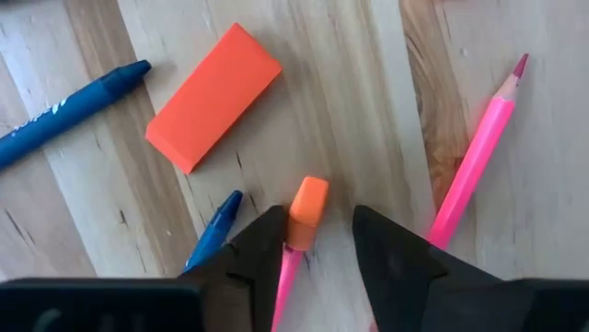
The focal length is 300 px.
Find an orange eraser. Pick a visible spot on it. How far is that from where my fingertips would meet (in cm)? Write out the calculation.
Where the fingertips would meet: at (324, 221), depth ≈ 11.0 cm
Orange eraser: at (237, 69), depth ≈ 9.1 cm
Ahead = object depth − fingertip depth = 9.1 − 11.0 = -1.9 cm
Right of the fingertips ≈ -2.8 cm
Down from the fingertips ≈ -4.9 cm
Total distance = √(ahead² + right² + down²) = √((-1.9)² + (-2.8)² + (-4.9)²) = 6.0 cm
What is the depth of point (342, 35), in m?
0.09
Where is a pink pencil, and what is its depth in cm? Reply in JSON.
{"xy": [500, 110], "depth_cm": 9.2}
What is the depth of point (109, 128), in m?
0.10
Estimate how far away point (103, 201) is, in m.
0.10
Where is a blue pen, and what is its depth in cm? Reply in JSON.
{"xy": [113, 86], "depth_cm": 9.3}
